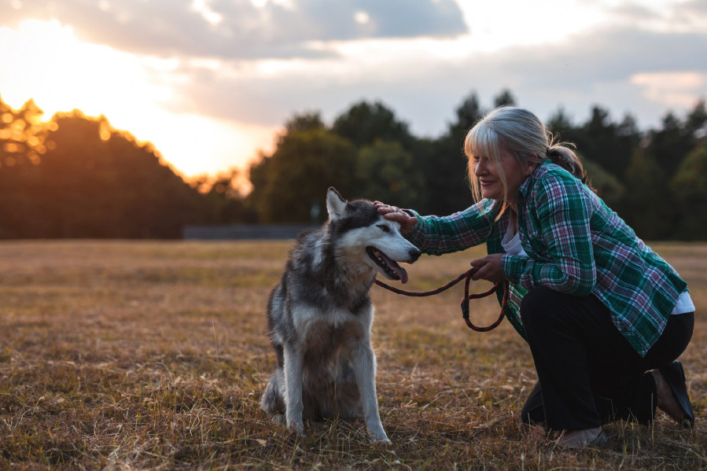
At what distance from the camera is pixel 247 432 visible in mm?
3777

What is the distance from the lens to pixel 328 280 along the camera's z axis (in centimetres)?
400

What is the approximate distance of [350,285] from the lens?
159 inches

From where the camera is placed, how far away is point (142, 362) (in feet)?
19.2

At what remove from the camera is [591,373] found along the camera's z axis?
4.02 meters

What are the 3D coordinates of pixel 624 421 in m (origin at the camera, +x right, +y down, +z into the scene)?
(1.88, 1.29, 4.10)

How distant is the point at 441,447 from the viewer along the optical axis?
143 inches

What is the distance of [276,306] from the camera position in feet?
14.1

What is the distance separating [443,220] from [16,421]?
10.5ft

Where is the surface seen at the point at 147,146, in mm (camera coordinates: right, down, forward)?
(-21839, -9432, 64158)

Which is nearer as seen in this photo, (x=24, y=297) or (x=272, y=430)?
(x=272, y=430)

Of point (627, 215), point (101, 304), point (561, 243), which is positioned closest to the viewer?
point (561, 243)

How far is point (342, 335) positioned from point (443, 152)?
55105 millimetres

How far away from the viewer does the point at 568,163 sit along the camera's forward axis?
3.85 metres

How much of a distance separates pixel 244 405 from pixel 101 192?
5613 centimetres

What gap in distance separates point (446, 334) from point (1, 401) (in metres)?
4.98

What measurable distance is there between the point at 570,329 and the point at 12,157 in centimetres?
5625

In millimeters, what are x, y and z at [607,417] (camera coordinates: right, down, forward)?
(1783, 1275, 4135)

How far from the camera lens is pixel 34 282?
44.3ft

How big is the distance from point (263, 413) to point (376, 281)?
1.24 m

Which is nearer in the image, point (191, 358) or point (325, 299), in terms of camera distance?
point (325, 299)

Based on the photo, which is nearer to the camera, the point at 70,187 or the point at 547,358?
the point at 547,358

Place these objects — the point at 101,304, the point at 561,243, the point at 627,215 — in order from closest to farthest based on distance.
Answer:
the point at 561,243 < the point at 101,304 < the point at 627,215
